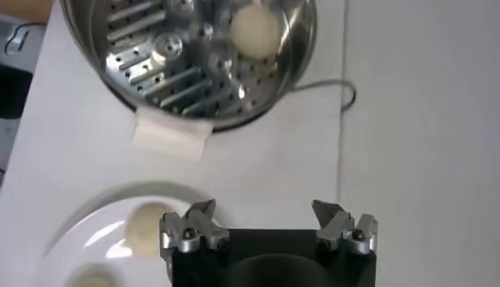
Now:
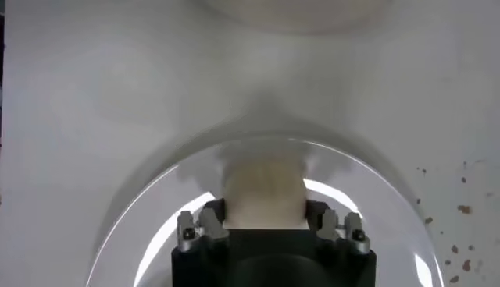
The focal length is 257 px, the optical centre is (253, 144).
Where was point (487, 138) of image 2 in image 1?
[282, 204]
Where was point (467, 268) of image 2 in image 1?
hidden
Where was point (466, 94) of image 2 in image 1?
[274, 180]
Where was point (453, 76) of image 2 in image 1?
[269, 170]
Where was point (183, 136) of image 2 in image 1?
[116, 186]
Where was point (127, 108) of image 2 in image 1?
[87, 168]
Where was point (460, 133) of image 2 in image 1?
[268, 200]
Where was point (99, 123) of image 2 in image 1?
[68, 174]
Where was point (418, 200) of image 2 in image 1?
hidden
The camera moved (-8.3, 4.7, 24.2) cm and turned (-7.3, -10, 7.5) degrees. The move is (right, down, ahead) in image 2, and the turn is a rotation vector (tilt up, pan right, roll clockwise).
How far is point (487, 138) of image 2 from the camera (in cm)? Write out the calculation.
In image 1: (282, 204)
Lens distortion: small
Without the rotation = (282, 204) rotated by (7.3, 10, -7.5) degrees = (333, 165)
Disparity in x = 333 − 487 = -154 px
Pixels from centre = 333 − 253 = 80 px
Depth = (focal length × move right − pixels from centre × move ahead) ÷ disparity = (257 × (-8.3) − 80 × 24.2) ÷ (-154) = (-2133.1 − 1936) ÷ (-154) = -4069.1 ÷ (-154) = 26.4 cm
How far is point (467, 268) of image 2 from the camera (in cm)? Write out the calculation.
In image 1: hidden, so can't triangulate
Depth ≈ 25.5 cm
